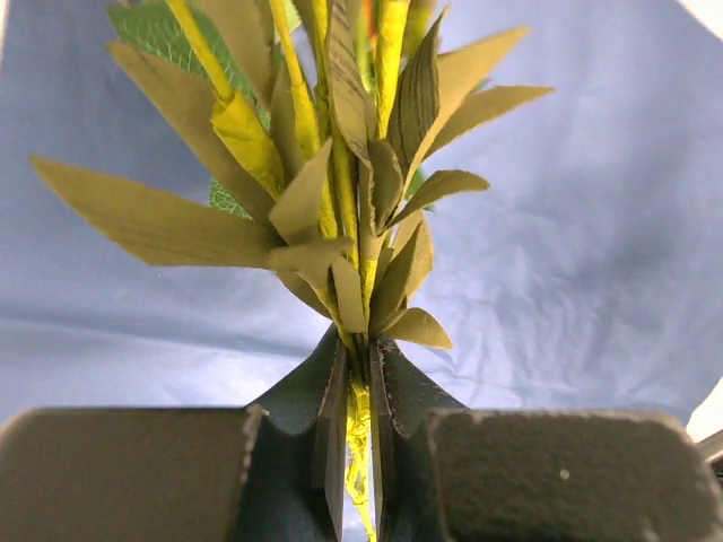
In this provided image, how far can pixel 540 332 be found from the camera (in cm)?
31.8

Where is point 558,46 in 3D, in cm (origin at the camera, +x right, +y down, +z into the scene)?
(10.8, -12.8, 24.4)

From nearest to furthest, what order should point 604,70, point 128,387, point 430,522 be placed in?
point 430,522, point 128,387, point 604,70

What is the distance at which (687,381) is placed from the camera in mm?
397

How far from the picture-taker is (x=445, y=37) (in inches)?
8.63

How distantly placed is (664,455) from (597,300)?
13.02 inches

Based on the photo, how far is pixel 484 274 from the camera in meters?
0.281

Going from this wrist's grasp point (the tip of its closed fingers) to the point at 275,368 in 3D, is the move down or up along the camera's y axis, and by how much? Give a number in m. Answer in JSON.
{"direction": "down", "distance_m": 0.034}

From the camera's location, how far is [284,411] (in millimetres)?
74

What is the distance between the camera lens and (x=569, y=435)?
0.107ft

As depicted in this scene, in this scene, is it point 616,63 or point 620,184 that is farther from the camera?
point 620,184

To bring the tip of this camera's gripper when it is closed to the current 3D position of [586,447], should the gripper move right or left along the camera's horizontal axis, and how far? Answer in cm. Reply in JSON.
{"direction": "right", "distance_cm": 1.8}

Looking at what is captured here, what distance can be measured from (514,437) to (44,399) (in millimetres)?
252

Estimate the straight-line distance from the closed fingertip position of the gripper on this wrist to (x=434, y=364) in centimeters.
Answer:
15.7

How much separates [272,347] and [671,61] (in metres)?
0.299

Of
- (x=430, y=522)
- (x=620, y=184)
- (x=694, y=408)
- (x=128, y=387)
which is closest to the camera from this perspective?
(x=430, y=522)

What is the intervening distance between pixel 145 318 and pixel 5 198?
0.076 metres

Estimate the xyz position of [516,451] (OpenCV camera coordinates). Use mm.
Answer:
(11, 12, 32)

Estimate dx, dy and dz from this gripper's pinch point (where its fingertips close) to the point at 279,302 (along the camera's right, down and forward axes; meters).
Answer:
(-0.043, -0.004, 0.087)

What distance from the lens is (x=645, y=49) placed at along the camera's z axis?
0.865ft

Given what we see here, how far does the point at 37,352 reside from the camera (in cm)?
20.6

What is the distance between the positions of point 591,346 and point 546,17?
0.235 meters

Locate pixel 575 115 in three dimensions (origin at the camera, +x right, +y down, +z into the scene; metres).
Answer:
(0.127, -0.097, 0.263)

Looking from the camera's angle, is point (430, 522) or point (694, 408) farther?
point (694, 408)

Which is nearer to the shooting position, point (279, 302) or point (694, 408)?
point (279, 302)

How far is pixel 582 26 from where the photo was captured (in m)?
0.244

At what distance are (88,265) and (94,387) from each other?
0.214ft
